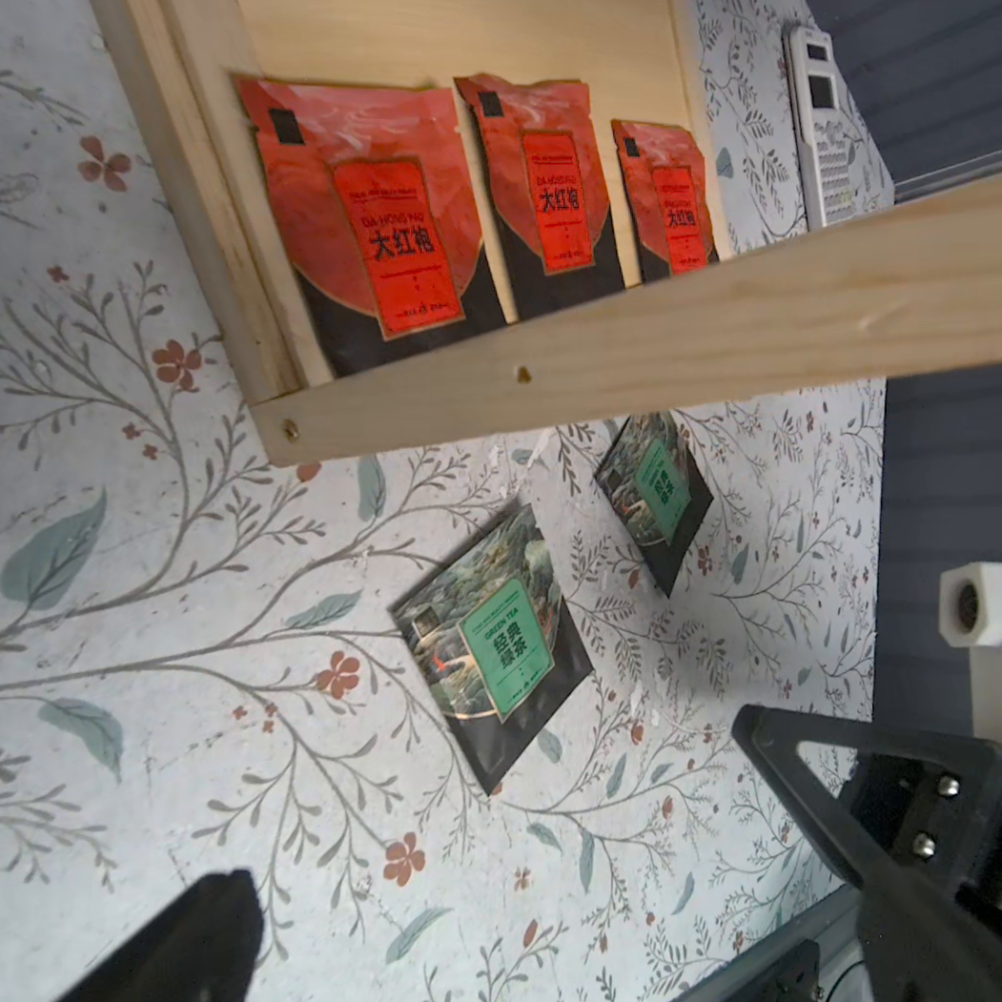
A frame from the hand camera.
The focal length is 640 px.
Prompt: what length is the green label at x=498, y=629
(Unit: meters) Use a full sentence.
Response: The real-world length of the green label at x=498, y=629 comes to approximately 0.047 metres.

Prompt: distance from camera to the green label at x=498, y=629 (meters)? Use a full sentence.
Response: The estimated depth of the green label at x=498, y=629 from the camera is 0.269 metres.

